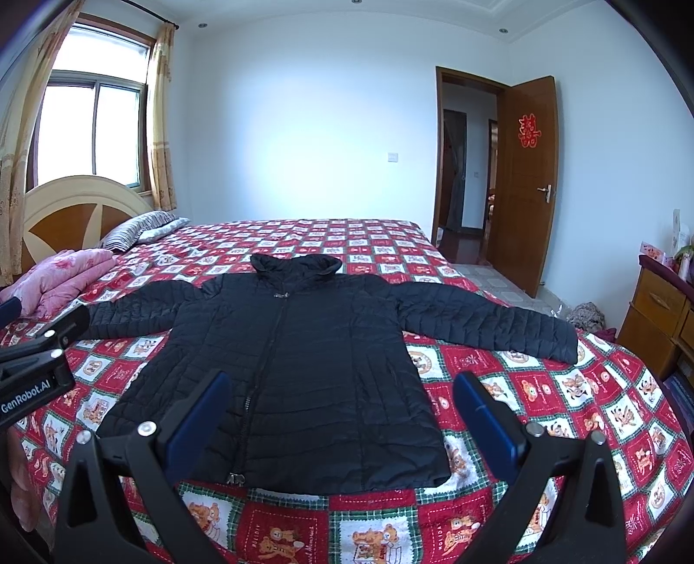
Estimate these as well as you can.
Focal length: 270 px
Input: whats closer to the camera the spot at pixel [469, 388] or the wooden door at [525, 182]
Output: The spot at pixel [469, 388].
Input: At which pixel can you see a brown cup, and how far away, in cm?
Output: I can't answer that: there isn't a brown cup in the photo.
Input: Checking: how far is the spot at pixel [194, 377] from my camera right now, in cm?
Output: ~31.7 cm.
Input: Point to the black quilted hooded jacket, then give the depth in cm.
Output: [299, 368], 34.1 cm
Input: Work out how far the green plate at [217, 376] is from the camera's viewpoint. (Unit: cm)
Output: I'd need a view that shows the green plate, and this one doesn't.
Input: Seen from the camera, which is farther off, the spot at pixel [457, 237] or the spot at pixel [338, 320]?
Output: The spot at pixel [457, 237].
